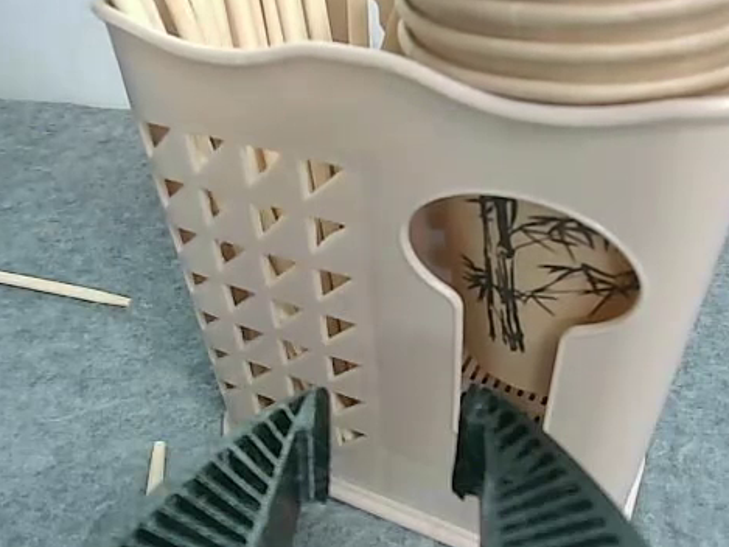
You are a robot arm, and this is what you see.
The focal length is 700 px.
Camera-wise, the surface at 608,283 or the surface at 352,302, which is closer?
=> surface at 608,283
Length of the straight line joining the surface at 36,389 and the surface at 303,209? [centimetres] Just the number.
=> 17.6
How far away does the surface at 442,434 sit from the point where this was shot? [centimetres] Just the number.
=> 19.3
The surface at 303,209 is further than the surface at 714,185 by how much? [centimetres] Just the number.
=> 4.6
For this photo, is the surface at 291,252 or the surface at 36,389 closer to the camera?
=> surface at 291,252
Could you tell me how far apart the surface at 608,283 and the surface at 442,434 really are? [centimetres] Just the number.
=> 7.1
